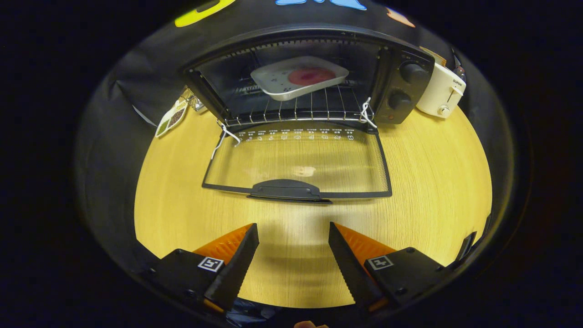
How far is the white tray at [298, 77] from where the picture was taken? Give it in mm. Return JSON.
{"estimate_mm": 212}

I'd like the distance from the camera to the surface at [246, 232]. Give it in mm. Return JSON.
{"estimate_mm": 120}

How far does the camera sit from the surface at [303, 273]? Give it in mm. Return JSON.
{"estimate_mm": 144}

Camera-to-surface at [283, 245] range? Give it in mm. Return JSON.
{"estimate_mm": 173}

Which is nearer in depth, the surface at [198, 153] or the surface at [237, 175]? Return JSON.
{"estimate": "surface at [237, 175]"}

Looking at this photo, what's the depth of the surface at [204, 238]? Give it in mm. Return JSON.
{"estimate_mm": 187}

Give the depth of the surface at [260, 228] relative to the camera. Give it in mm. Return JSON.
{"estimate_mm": 190}

